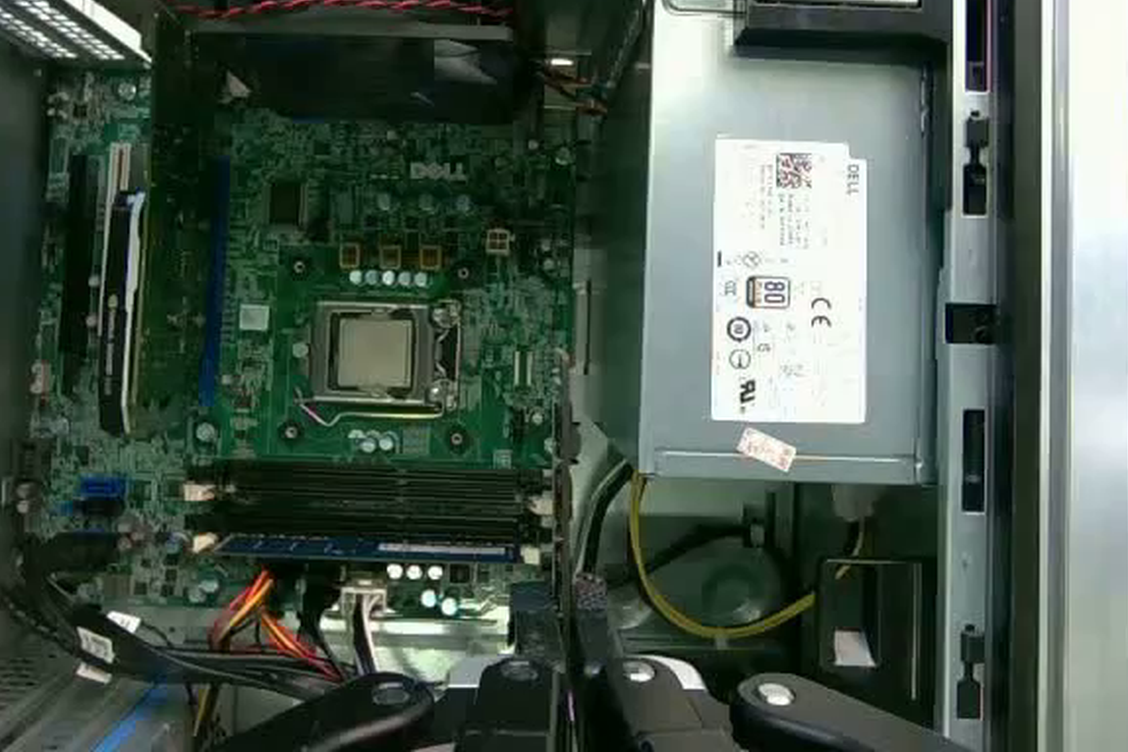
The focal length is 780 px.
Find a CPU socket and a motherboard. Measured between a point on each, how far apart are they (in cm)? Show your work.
CPU socket: pixel (380, 354), depth ≈ 34.8 cm
Motherboard: pixel (327, 334), depth ≈ 34.9 cm
Difference across the image ≈ 2.6 cm
Depth difference = 34.9 - 34.8 = 0.1 cm
Straight-line distance = sqrt(difference across the image^2 + depth difference^2) = sqrt(2.6^2 + 0.1^2) = 2.6 cm
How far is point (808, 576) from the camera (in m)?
0.34
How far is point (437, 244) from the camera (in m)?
0.35
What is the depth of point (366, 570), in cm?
34.2
